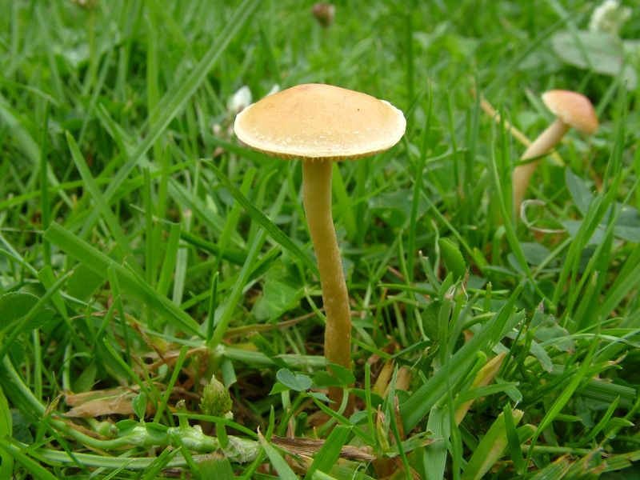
| the mushroom @ (318, 148) vs the green grass blade @ (123, 278) farther | The green grass blade. |
| the mushroom @ (318, 148) est. width | 2.4 cm. |
| the mushroom stem @ (329, 261) distance from viewpoint | 14.6 cm. |
| the mushroom stem @ (329, 261) end-to-end length | 4.0 cm. |
| the mushroom @ (318, 148) len | 4.8 cm. |
